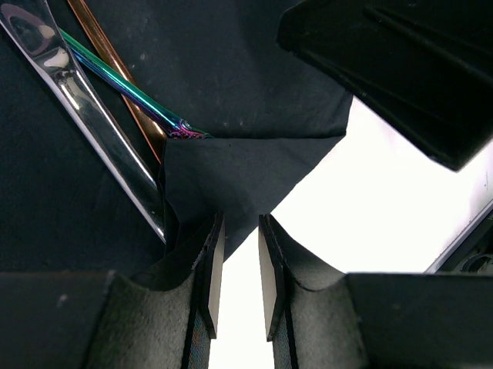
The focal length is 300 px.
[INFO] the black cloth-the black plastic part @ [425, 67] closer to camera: the black plastic part
